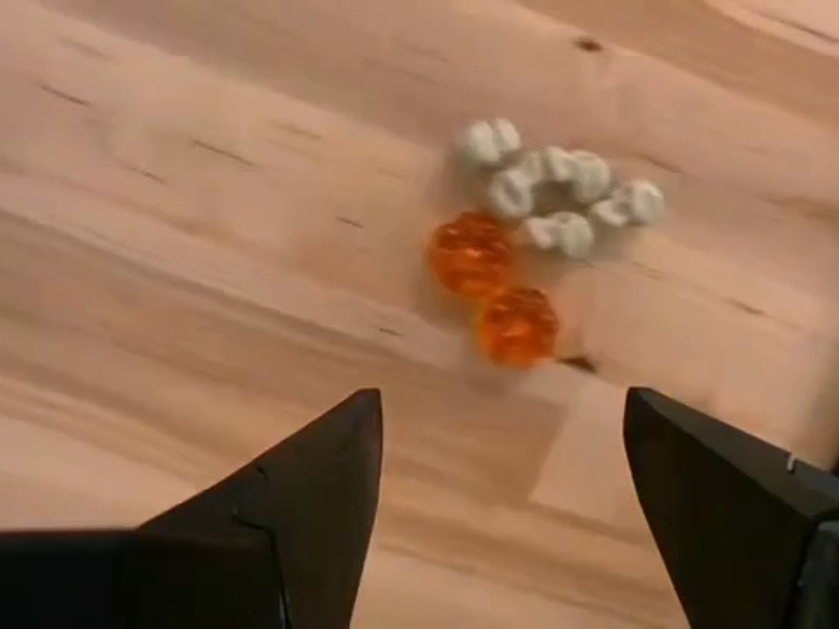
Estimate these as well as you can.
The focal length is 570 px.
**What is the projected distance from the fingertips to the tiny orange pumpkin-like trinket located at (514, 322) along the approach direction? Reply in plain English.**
Ignoring sideways offset, the tiny orange pumpkin-like trinket located at (514, 322) is ahead of the fingertips along the tool axis by 4.9 cm.

